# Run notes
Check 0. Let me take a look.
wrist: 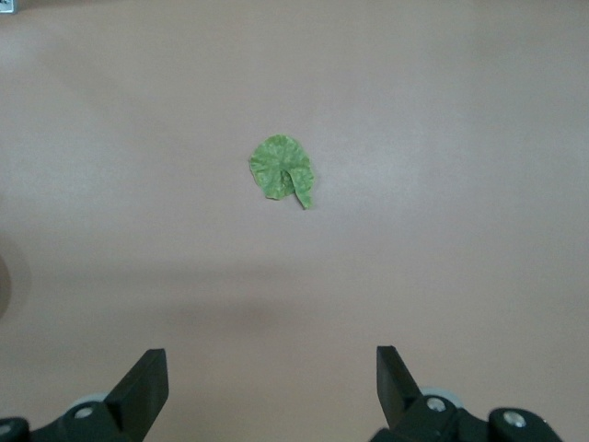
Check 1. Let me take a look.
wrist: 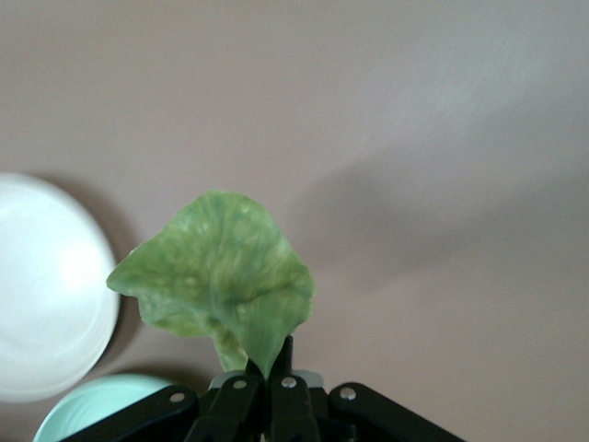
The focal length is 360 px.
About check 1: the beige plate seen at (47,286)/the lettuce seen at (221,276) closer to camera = lettuce
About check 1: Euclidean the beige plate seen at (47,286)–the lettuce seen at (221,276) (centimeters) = 27.2
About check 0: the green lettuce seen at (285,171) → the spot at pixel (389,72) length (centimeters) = 26.0
